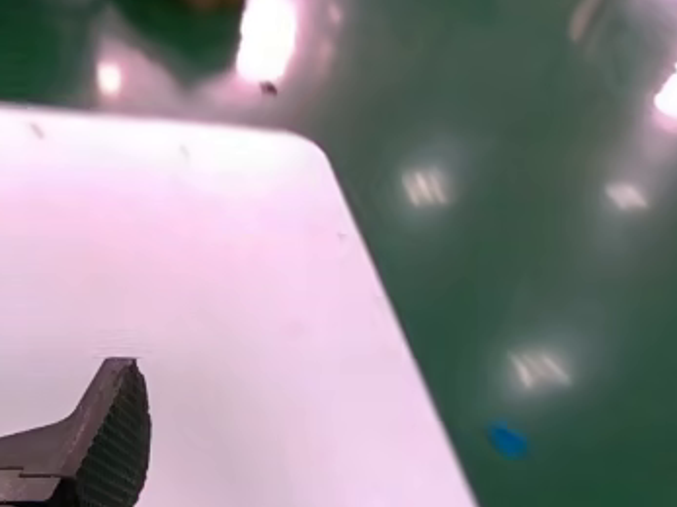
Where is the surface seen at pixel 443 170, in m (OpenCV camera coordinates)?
(0.271, -0.209, 2.212)

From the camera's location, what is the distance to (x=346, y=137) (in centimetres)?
222.6

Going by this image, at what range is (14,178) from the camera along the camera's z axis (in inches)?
32.71

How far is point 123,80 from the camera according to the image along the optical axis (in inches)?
86.12

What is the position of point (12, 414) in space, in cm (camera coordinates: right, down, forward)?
(-23.6, 11.7, 61.4)

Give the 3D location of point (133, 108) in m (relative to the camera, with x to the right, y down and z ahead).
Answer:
(-0.491, -0.344, 2.099)

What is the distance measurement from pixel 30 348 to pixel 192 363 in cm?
12.6

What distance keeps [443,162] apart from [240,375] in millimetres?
1623

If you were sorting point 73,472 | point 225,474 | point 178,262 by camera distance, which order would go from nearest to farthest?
point 73,472 < point 225,474 < point 178,262

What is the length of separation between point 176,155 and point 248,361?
0.998ft

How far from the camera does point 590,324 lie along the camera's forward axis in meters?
1.861

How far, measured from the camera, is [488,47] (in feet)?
9.485

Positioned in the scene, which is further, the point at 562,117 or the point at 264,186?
the point at 562,117

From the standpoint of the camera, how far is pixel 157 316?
28.67 inches

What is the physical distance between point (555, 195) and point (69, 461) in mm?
2218

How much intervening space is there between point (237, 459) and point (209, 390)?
0.226 feet

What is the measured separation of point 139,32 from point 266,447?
200.4 centimetres

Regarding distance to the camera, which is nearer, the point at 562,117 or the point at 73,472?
the point at 73,472

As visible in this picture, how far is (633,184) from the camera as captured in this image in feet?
7.864

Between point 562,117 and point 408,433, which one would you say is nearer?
point 408,433

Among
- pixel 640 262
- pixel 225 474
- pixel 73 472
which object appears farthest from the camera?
pixel 640 262

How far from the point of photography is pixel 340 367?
732mm

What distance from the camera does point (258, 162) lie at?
95.5 cm
